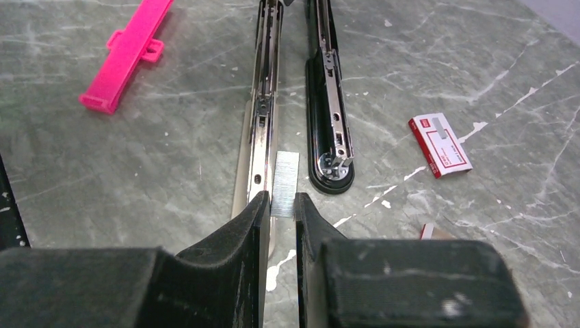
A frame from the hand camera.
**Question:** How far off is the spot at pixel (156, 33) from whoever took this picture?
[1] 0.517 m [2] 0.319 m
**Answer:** 2

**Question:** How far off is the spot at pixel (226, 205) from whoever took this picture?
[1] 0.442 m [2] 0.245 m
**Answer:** 2

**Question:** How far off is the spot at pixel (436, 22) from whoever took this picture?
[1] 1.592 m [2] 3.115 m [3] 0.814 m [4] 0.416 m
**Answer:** 4

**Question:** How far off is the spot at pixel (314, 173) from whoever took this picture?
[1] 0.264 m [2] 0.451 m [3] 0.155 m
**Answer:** 1

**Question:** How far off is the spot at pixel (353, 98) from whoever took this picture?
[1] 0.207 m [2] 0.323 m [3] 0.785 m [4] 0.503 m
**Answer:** 2

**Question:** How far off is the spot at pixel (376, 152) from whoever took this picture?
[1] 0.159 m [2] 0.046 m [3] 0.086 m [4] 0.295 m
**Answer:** 4

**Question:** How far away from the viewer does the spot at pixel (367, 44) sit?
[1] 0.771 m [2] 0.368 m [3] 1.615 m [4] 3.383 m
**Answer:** 2

